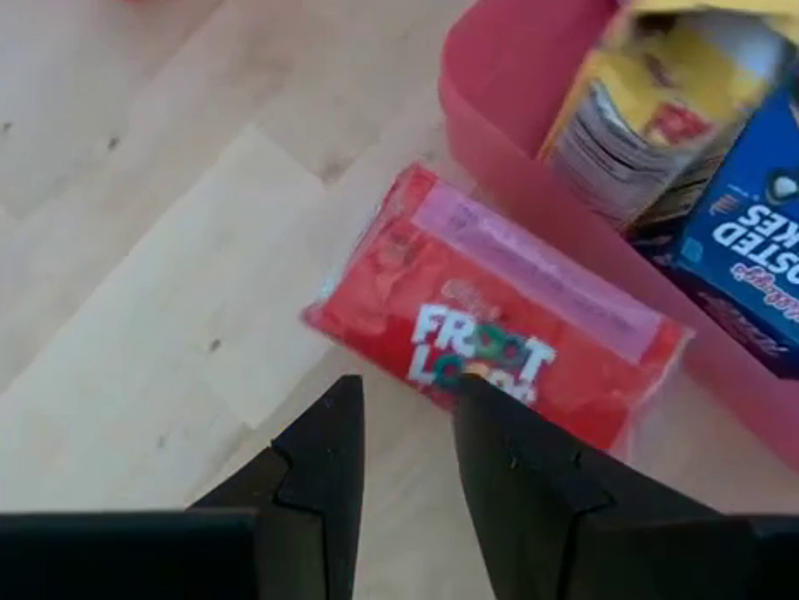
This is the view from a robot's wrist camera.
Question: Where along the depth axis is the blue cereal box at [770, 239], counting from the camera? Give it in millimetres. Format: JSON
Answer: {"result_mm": 188}

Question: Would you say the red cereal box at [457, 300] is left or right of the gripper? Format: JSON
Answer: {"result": "right"}

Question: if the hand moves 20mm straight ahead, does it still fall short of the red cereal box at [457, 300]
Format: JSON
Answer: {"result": false}

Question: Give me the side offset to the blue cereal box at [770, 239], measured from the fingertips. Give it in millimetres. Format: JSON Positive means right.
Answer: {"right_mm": 132}

